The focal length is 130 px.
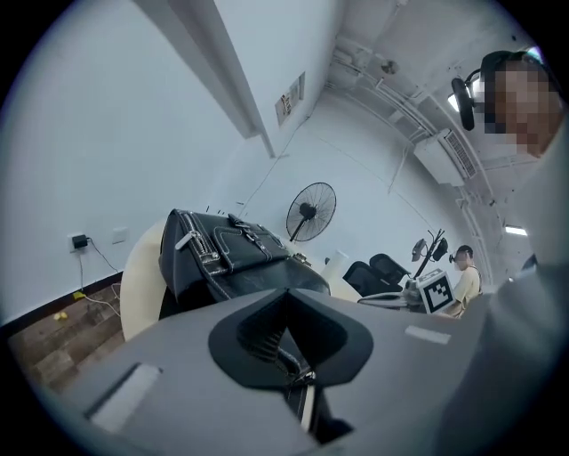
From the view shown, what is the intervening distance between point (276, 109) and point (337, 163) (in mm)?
1114

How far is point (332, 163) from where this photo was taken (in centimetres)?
173.9

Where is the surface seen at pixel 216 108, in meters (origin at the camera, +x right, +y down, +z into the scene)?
(-0.424, -0.714, 0.610)

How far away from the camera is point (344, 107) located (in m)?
1.63

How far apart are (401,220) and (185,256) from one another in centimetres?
265.5

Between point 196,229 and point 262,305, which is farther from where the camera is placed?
point 196,229

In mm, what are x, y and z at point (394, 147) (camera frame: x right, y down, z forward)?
(1815, -1301, 1696)

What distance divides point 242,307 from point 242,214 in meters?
1.78

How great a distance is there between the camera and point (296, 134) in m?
1.69

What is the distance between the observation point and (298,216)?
1619 mm

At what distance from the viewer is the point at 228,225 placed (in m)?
0.24

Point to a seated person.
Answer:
(464, 279)

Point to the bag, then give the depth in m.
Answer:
(232, 257), 0.170 m

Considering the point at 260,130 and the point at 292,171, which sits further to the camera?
the point at 292,171

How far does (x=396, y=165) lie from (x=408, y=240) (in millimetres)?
1311

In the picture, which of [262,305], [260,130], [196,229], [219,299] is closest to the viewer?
[262,305]

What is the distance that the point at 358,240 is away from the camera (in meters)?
1.83

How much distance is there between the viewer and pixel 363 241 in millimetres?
1833

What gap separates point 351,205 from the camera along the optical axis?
1791 mm
